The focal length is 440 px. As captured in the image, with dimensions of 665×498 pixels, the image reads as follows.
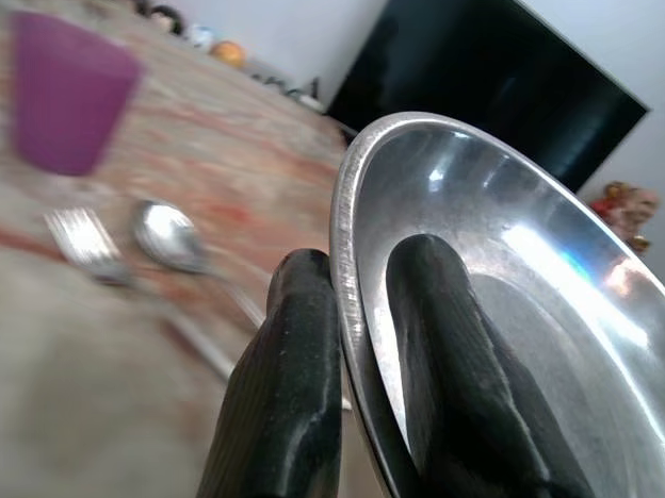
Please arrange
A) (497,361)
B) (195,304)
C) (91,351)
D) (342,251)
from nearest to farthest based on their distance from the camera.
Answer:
(497,361) → (342,251) → (91,351) → (195,304)

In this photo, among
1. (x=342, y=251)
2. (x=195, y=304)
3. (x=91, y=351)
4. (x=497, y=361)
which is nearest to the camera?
(x=497, y=361)

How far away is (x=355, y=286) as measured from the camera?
9.0 cm

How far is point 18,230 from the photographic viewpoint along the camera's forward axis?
22.3 cm

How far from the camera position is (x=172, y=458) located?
6.69 inches

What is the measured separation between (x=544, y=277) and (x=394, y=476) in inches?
6.64

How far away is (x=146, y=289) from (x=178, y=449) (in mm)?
92

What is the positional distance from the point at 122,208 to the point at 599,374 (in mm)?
284

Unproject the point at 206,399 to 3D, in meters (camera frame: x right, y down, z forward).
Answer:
(-0.058, 0.069, 0.199)

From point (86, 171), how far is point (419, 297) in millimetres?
268

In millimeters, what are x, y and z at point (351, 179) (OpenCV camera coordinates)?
(5, -18, 111)

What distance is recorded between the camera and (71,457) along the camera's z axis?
0.152 metres

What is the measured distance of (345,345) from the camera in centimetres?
8.0

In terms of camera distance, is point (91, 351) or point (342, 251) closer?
point (342, 251)

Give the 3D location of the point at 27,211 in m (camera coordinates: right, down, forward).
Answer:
(-0.168, -0.021, 0.237)

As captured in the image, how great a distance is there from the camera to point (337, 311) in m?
0.080

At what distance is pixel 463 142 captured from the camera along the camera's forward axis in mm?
179

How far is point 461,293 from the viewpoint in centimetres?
7.6

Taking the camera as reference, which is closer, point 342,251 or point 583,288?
point 342,251

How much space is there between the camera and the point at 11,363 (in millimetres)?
167

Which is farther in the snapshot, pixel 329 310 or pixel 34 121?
pixel 34 121

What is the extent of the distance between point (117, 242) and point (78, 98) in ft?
0.274

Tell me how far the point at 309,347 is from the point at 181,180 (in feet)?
1.067
